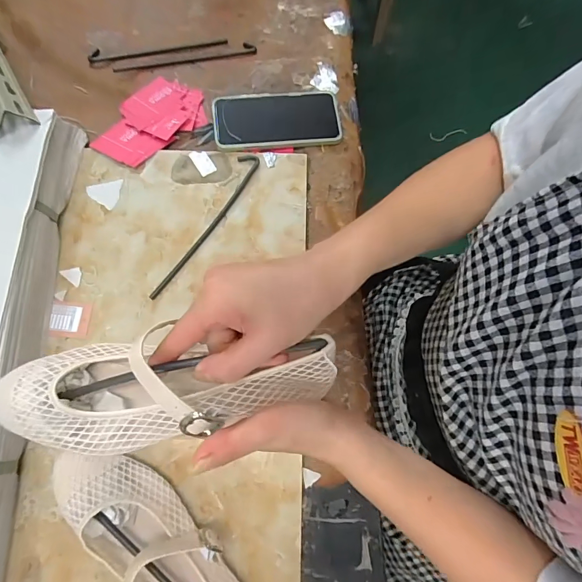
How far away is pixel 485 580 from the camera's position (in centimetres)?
26.7

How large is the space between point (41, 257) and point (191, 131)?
0.802 ft

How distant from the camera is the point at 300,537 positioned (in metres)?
0.372

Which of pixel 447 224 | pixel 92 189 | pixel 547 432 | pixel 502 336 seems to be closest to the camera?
pixel 547 432

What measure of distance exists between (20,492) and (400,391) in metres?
0.395

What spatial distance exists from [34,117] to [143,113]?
127mm

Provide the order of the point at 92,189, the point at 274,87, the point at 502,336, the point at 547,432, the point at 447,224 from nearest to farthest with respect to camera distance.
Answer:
the point at 547,432, the point at 502,336, the point at 447,224, the point at 92,189, the point at 274,87

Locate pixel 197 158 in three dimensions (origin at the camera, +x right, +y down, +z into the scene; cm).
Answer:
(-12.0, -17.0, 48.7)

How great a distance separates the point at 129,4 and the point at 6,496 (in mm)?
680

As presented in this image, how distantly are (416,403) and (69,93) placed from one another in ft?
2.028

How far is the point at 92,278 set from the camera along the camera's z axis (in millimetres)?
439

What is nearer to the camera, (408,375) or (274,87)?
(408,375)

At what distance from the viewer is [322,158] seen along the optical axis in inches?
19.69

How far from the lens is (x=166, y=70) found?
21.26 inches

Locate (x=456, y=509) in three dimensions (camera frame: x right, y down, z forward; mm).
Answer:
(118, 156, 282)

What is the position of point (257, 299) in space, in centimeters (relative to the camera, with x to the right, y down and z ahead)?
(-2.2, 0.5, 24.5)

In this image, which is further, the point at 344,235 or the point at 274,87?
the point at 274,87

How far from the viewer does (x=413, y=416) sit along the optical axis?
1.304ft

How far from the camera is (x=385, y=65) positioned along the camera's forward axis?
1.514 m

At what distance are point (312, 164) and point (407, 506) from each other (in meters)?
0.392

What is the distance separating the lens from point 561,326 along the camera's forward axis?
0.704 ft

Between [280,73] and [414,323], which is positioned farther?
[280,73]

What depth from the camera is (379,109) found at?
1625 mm
